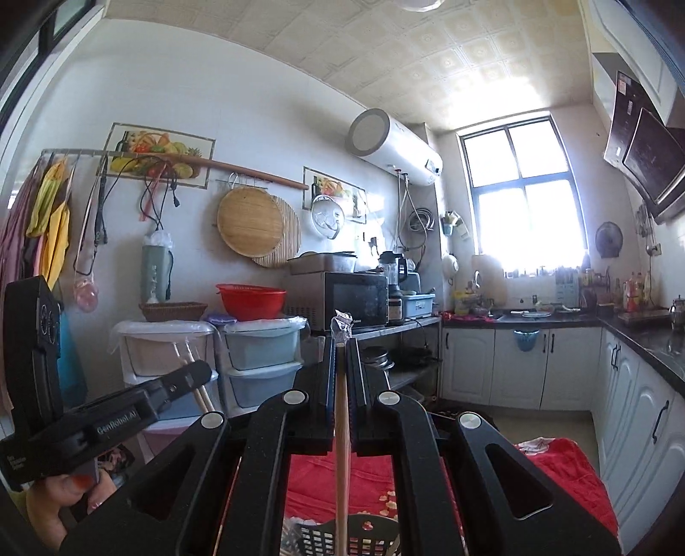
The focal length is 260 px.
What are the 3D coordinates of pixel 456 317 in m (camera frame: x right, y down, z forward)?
(0.877, 0.268, 1.844)

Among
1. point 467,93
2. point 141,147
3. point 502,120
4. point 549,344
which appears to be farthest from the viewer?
point 502,120

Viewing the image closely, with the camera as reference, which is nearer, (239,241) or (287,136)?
(239,241)

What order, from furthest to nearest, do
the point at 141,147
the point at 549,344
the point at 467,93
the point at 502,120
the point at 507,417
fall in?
the point at 502,120 > the point at 467,93 > the point at 507,417 > the point at 549,344 > the point at 141,147

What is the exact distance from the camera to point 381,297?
134.6cm

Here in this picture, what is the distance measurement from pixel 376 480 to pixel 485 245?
2392 mm

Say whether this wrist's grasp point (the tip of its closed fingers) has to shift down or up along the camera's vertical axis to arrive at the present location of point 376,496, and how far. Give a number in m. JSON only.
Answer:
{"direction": "down", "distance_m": 0.365}

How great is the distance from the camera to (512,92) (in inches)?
60.32

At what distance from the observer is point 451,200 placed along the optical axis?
2424 mm

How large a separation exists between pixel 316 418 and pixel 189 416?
0.944m

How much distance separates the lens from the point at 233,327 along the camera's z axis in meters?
0.847

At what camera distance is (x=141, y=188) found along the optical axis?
877mm

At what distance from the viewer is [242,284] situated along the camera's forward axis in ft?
4.067

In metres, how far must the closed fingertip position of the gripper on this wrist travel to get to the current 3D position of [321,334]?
1.026

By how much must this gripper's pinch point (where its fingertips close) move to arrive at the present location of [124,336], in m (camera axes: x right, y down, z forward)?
(-0.696, 0.141, 0.492)

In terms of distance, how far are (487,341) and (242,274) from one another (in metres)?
1.648

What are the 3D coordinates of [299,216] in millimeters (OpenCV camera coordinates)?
(-240, -385, 1511)

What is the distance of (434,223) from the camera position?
2.225 m

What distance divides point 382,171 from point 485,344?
1.654 meters

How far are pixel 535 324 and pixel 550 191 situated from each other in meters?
1.362

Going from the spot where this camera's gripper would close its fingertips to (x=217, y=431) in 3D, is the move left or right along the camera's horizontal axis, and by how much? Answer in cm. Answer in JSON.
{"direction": "left", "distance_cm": 3.8}

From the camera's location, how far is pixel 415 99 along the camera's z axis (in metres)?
1.927

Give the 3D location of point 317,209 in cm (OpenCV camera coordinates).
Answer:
(-13.9, -44.9, 159.6)

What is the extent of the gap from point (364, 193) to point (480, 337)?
1.393 meters

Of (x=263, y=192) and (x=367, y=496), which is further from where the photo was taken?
(x=263, y=192)

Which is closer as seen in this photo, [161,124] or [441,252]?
[161,124]

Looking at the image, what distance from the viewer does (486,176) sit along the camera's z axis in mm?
2262
